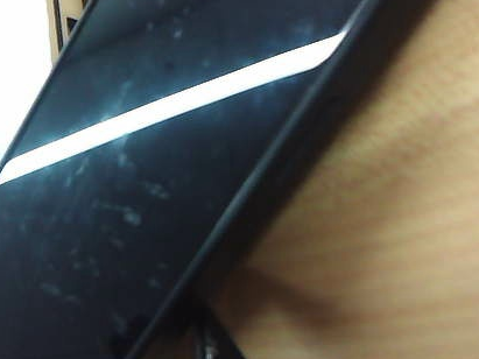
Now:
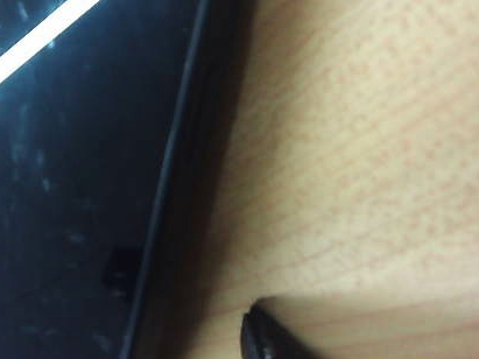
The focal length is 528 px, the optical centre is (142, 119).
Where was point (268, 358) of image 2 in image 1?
on the gripper
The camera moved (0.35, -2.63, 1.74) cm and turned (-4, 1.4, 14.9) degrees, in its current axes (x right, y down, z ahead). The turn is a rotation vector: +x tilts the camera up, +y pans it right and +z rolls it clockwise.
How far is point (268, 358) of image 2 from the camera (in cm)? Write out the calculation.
Same point in image 1: it moves with the camera, so can't triangulate
Depth: about 8.6 cm
